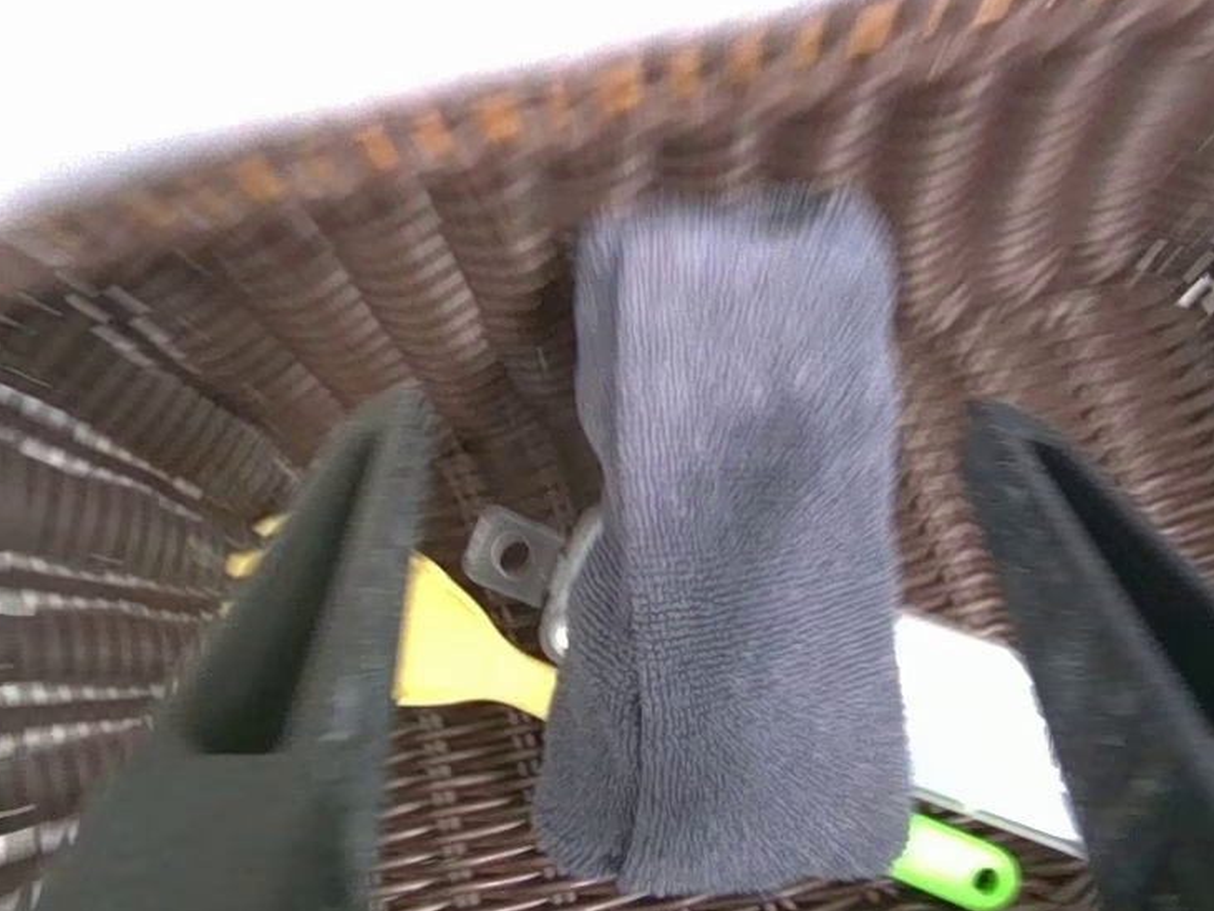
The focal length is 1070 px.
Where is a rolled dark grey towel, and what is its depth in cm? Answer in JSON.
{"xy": [735, 556], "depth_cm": 21.0}
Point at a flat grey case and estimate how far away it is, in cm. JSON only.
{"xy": [984, 724], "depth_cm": 23.5}
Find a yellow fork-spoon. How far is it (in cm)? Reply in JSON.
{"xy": [453, 656], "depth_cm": 23.8}
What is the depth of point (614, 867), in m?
0.21
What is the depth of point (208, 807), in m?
0.08
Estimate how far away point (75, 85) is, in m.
0.17
